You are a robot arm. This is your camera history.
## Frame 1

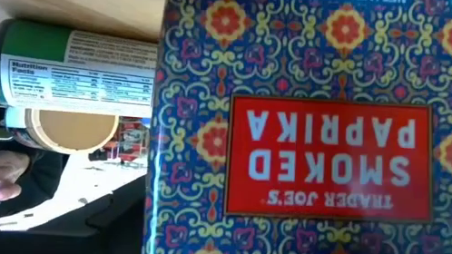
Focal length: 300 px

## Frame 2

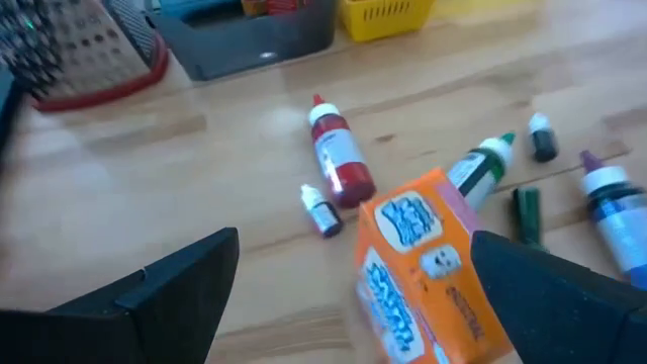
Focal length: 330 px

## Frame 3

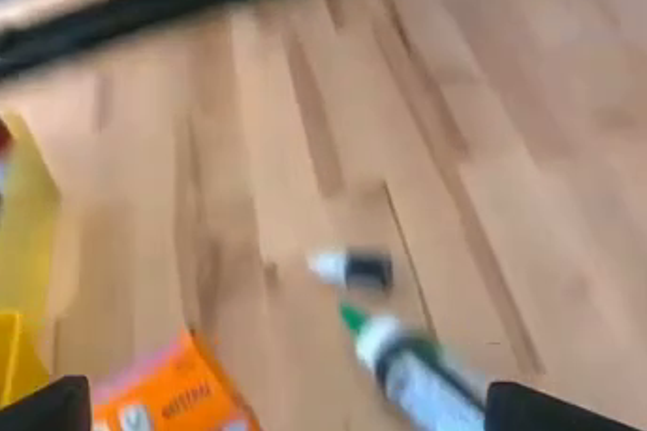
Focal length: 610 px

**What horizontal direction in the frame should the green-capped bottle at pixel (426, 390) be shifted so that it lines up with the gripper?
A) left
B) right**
A

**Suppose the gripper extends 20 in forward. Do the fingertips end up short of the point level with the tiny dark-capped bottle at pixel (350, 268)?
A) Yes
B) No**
B

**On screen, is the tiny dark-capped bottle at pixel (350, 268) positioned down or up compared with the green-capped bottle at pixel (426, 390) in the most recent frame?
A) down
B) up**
B

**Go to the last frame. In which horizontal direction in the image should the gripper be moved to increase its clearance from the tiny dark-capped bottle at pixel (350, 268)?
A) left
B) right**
A

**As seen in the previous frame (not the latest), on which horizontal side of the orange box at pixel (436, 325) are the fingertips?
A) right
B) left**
B

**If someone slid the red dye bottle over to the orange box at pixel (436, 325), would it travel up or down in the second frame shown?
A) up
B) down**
B

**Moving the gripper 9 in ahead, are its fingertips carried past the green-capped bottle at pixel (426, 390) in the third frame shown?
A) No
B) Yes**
B

